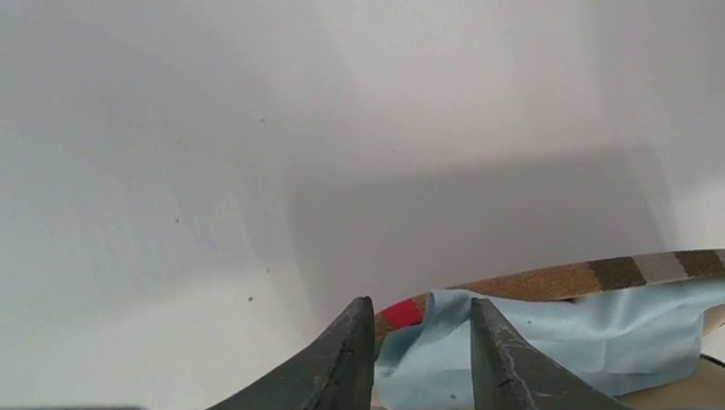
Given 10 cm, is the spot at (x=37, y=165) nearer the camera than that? No.
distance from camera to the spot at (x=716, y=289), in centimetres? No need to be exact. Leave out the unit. 18
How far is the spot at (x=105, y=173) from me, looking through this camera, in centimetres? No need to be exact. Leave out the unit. 19
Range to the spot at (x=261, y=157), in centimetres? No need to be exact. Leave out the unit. 20
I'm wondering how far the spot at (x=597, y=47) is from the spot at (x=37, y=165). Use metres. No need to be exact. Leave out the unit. 0.21
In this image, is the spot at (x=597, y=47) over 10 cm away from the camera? Yes.
